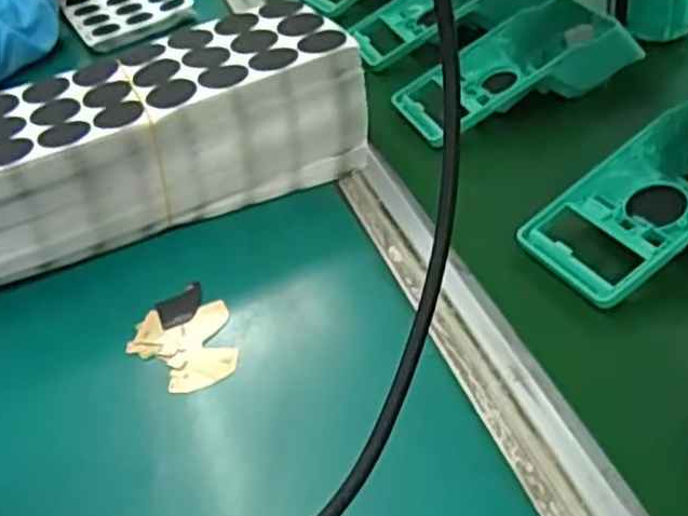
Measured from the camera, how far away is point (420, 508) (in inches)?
15.18

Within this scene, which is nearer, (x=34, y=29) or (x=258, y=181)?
(x=258, y=181)

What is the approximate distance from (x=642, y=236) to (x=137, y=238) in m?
0.334

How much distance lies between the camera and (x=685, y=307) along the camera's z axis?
472 millimetres

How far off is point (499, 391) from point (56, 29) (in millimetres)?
643

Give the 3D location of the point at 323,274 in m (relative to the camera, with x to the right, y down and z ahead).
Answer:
(-0.014, 0.011, 0.533)

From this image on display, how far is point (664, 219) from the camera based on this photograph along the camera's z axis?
0.504 metres

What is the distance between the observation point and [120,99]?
0.548m

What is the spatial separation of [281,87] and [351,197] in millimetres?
95

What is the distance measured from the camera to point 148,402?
0.457 m

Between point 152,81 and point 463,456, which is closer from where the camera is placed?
point 463,456

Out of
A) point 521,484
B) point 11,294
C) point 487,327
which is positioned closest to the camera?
point 521,484

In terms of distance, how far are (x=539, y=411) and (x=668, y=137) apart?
9.05 inches

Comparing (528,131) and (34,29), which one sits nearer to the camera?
(528,131)

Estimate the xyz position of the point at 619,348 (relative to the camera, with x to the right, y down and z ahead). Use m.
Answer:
(0.155, 0.051, 0.459)

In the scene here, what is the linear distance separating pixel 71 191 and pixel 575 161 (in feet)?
1.167

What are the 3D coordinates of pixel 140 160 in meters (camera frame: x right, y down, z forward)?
(-0.135, -0.065, 0.528)

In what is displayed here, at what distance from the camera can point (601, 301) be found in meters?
0.472

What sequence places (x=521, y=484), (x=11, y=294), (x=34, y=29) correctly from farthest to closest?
(x=34, y=29)
(x=11, y=294)
(x=521, y=484)

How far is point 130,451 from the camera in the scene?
0.436 meters

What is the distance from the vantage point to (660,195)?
20.17 inches

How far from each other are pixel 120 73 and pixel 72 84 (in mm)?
34

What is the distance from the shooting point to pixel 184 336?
490 mm
